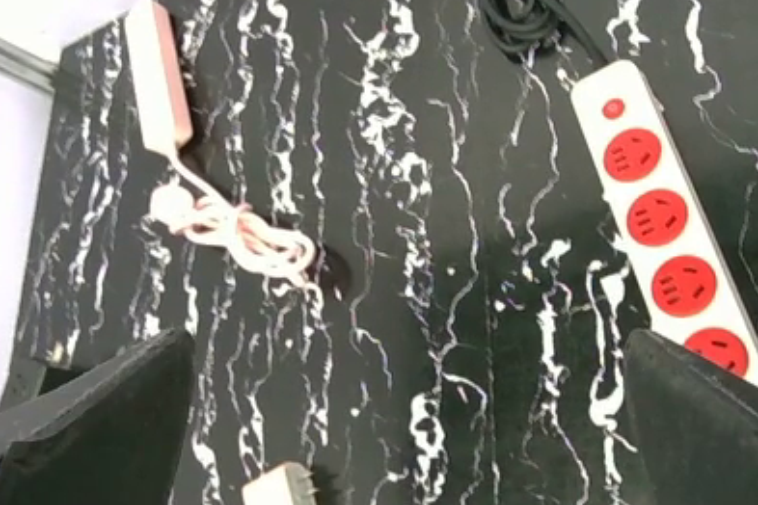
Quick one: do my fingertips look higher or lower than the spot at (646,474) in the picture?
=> In the picture, the fingertips appear higher than the spot at (646,474).
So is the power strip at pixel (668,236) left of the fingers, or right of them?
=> For the power strip at pixel (668,236), it's right.
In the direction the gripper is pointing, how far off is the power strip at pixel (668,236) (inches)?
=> 8.1 inches forward.
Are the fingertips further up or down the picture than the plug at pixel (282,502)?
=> The fingertips are further up in the picture.
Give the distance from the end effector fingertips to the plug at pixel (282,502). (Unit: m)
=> 0.429 metres in a straight line.
